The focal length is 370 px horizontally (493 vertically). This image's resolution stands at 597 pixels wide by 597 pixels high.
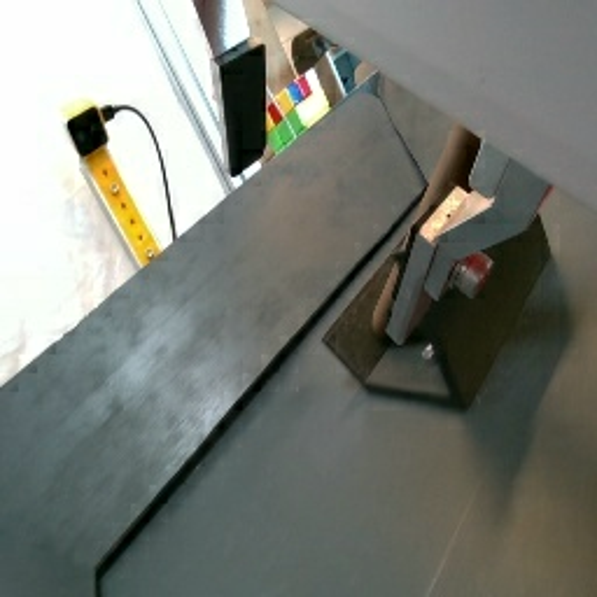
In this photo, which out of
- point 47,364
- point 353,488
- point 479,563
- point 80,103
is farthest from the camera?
point 80,103

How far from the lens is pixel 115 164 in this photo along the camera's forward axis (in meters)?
0.53

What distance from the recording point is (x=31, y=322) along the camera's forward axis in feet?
1.54

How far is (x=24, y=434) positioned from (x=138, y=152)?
33.3 centimetres

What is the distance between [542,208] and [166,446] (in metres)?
0.36

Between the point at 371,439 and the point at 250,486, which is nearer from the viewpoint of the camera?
the point at 371,439

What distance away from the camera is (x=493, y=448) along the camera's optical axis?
166mm

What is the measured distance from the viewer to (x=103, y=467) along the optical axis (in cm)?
33.8

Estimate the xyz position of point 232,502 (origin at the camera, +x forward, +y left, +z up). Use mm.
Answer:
(265, 43, -110)

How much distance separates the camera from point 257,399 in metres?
0.37

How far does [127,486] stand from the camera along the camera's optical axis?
330 millimetres

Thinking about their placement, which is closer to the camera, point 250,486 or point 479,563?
point 479,563

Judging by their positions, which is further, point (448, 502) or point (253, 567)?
point (253, 567)

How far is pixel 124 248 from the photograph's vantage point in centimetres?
55.3

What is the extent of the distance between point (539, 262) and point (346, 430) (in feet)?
0.49

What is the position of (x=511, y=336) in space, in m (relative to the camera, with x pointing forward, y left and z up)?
(0.210, -0.127, -0.016)

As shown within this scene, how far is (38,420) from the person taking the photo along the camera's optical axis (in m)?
0.36

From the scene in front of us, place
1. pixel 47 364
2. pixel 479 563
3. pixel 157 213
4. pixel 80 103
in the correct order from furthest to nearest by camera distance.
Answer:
pixel 157 213, pixel 80 103, pixel 47 364, pixel 479 563

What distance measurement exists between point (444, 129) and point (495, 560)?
0.45 meters

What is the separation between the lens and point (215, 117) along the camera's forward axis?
57.9cm

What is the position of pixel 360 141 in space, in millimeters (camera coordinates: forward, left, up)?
(569, -107, 188)

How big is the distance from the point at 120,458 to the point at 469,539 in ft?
1.01

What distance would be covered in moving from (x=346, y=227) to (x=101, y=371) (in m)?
0.32
